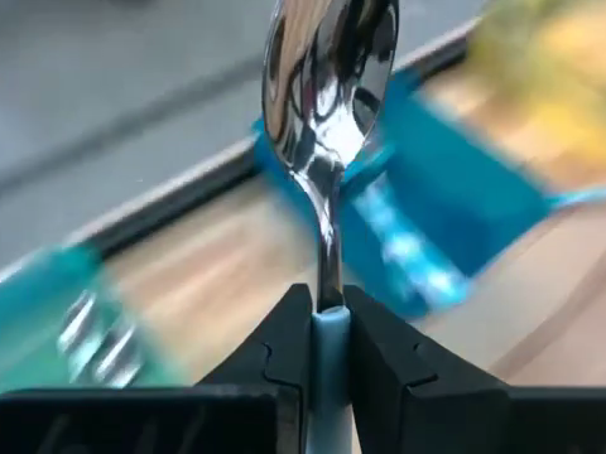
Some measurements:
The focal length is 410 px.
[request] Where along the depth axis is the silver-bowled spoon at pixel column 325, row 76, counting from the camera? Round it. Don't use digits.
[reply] Ten centimetres
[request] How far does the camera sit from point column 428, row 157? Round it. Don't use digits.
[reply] Thirty-three centimetres
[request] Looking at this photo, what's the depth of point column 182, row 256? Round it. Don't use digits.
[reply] Thirty-two centimetres
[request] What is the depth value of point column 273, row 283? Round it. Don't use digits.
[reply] Thirty-one centimetres
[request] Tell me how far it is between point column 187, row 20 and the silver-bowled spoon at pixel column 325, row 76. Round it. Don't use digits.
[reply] Two hundred two centimetres
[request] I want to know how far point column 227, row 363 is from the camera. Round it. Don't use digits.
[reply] Six centimetres
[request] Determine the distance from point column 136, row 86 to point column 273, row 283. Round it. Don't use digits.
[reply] One hundred fifty-seven centimetres
